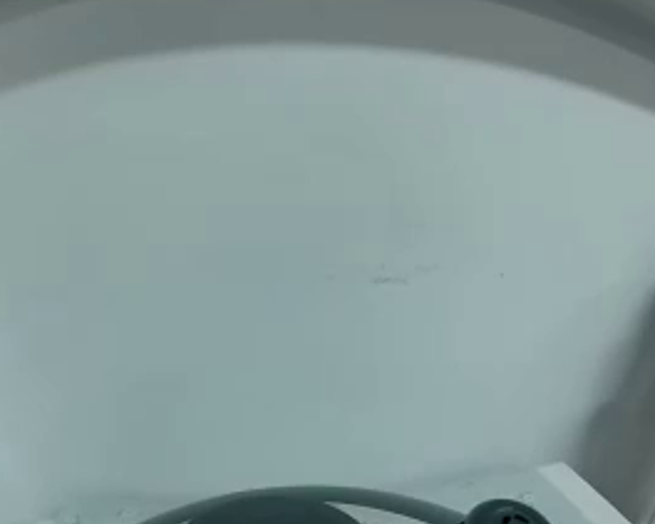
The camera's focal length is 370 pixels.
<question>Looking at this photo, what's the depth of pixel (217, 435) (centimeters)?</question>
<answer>It's 44.8 centimeters away.</answer>
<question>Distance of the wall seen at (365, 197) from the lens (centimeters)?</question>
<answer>I'd say 46.6 centimeters.</answer>
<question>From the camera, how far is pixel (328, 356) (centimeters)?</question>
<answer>The camera is 47.3 centimeters from pixel (328, 356).</answer>
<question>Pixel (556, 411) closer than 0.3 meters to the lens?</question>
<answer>no</answer>
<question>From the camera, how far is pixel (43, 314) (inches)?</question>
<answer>That's 15.1 inches.</answer>
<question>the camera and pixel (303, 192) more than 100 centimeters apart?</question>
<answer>no</answer>
